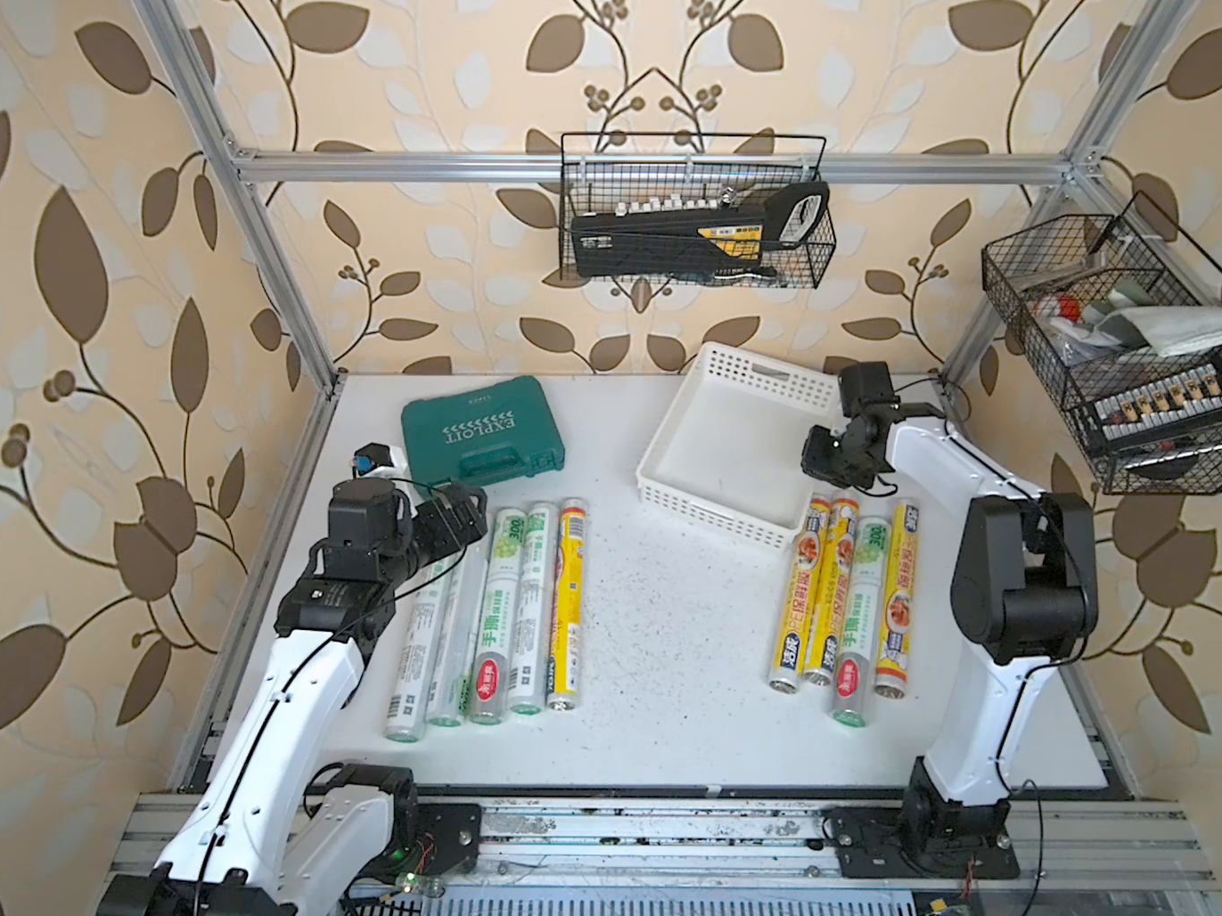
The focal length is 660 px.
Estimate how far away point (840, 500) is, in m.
1.017
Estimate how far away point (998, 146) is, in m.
0.922
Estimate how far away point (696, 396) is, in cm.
120.2
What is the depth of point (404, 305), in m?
1.134
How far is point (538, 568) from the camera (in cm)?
93.2
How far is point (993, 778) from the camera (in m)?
0.624
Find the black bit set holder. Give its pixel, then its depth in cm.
(1219, 388), 66.1 cm
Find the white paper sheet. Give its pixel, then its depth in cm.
(1168, 329), 64.8 cm
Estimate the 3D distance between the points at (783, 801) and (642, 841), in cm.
17.5
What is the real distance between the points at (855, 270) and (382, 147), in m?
0.754
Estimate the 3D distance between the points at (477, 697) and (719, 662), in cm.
32.6
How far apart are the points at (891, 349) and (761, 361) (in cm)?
25.9
